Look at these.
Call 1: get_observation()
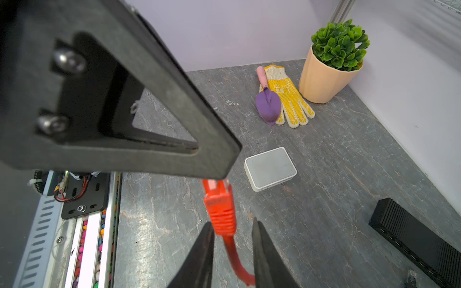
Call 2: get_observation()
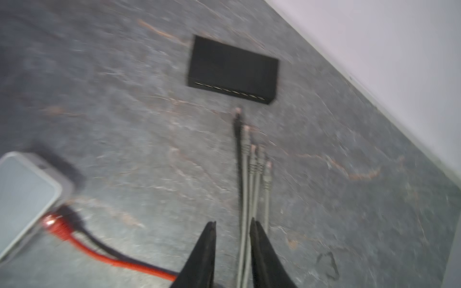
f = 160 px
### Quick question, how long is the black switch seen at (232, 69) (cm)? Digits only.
14

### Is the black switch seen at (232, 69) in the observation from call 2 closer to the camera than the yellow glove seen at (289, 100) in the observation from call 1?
Yes.

